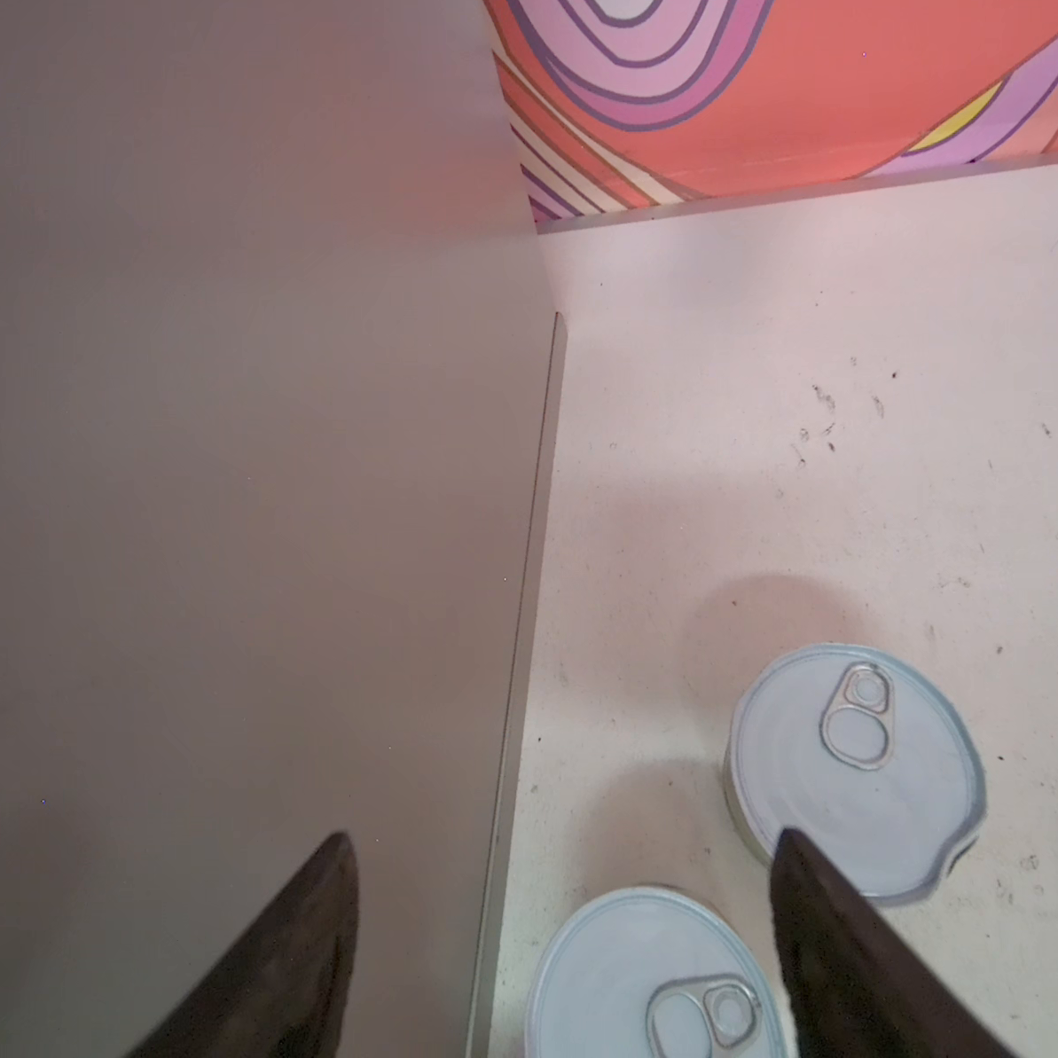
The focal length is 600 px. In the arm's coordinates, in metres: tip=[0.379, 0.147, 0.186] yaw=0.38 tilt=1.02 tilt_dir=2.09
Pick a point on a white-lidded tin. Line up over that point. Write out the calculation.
White-lidded tin: pixel (850, 760)
Going straight down, the gripper lands at: (626, 881)
Gap right in the image: about 0.075 m
Gap up in the image: about 0.030 m
Image right, in the arm's axes = (cos(yaw), sin(yaw)) = (cos(0.38), sin(0.38)) = (0.929, 0.371)
Image up, in the arm's axes = (-sin(yaw), cos(yaw)) = (-0.371, 0.929)
Move = gap right * image right + gap up * image up = 0.075 * (0.929, 0.371) + 0.030 * (-0.371, 0.929) = (0.059, 0.056) m
New position = tip + move = (0.379, 0.147) + (0.059, 0.056) = (0.438, 0.203) m
Length of the move = sqrt(0.059^2 + 0.056^2) = 0.081 m
Lined up to begin with (within 0.02 m)? 0.081 >= 0.02, so no
